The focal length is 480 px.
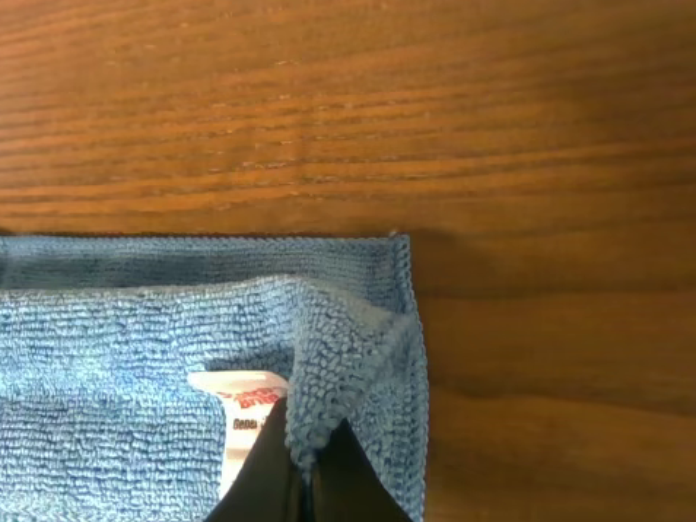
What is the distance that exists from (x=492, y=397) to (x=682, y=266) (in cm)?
5.9

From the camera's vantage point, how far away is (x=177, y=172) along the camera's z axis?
160 millimetres

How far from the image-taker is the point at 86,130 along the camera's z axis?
0.17 meters

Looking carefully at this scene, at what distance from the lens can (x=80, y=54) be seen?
18.0cm

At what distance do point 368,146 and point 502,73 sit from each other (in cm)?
4.6

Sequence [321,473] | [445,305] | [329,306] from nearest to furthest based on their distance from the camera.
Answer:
[321,473] → [329,306] → [445,305]

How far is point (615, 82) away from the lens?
5.70 inches

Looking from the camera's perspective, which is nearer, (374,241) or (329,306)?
(329,306)

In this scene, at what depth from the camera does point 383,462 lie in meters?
0.12

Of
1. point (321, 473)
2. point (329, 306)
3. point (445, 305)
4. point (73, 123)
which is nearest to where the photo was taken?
point (321, 473)

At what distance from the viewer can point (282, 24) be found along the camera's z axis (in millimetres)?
168

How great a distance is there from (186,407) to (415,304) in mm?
72

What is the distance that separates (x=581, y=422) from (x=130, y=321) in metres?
0.12

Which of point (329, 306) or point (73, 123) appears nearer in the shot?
point (329, 306)

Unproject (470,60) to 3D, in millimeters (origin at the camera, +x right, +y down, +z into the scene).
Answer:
(38, -63, 154)

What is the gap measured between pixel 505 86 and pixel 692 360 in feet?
0.29

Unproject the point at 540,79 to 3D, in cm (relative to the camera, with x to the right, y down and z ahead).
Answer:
(5.7, -5.5, 14.8)

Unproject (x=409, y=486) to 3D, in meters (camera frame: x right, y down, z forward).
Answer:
(0.015, 0.056, 0.120)

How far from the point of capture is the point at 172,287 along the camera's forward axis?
0.443ft

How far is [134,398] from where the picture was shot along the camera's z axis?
13.4 centimetres

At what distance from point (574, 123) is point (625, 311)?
0.06m

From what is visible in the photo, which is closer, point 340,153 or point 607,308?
point 607,308

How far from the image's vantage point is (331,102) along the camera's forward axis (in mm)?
157
